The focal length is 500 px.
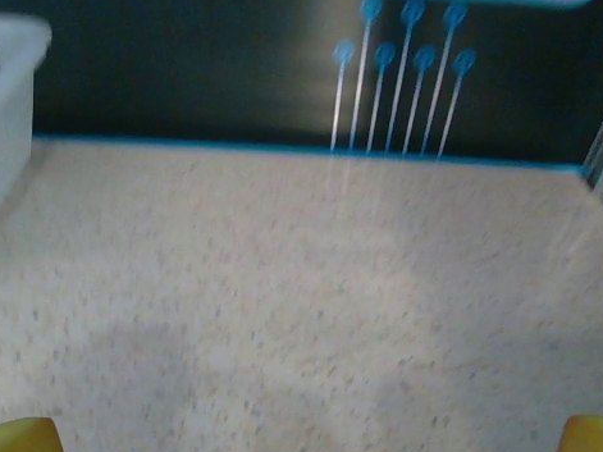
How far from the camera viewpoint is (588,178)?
0.512 meters

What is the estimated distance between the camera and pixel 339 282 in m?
0.338

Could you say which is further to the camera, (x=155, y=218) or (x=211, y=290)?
(x=155, y=218)

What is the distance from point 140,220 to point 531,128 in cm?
38.3

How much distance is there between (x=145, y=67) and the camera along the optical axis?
1.532 feet

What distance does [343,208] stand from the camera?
409mm

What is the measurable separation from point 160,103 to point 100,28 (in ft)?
0.260

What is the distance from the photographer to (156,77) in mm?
472

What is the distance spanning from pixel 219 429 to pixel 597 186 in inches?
17.48

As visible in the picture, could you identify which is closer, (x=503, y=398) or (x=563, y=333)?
(x=503, y=398)

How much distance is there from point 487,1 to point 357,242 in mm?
242

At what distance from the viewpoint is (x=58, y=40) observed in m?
0.453

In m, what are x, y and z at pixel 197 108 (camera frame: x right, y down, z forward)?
(-0.100, -0.113, 0.489)

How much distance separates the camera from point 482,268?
1.183 feet

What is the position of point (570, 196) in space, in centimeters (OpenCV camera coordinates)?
(24.3, -2.6, 45.3)

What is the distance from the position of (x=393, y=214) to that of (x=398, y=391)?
170 millimetres

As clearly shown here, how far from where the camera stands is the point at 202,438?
0.240 m

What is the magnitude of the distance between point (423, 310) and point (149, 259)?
187 millimetres

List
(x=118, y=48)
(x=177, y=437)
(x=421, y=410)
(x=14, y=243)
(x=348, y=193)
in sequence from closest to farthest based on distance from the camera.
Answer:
(x=177, y=437) → (x=421, y=410) → (x=14, y=243) → (x=348, y=193) → (x=118, y=48)

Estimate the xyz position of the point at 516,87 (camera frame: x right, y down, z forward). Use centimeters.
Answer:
(20.3, -13.0, 47.9)

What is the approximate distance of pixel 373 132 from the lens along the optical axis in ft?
1.644

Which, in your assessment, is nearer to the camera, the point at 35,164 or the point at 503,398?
the point at 503,398

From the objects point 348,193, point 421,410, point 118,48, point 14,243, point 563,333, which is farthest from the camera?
point 118,48
